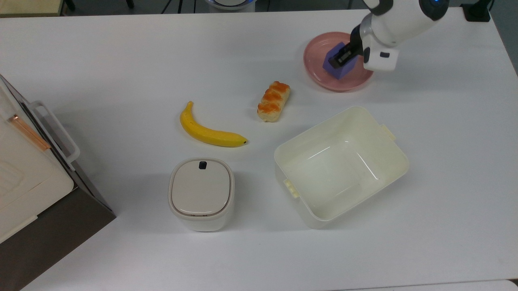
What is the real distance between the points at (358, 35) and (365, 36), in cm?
3.2
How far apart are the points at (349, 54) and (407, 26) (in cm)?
20.1
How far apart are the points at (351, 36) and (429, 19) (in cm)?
21.2
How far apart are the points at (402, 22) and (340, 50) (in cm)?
23.5
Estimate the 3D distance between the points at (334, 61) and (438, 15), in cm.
27.7
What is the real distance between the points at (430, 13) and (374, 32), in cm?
12.6
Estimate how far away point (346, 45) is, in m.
0.854
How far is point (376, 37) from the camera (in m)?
0.722
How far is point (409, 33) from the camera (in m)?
0.665
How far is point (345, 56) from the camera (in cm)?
84.0
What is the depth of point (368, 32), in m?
0.734
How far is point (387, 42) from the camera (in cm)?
71.9
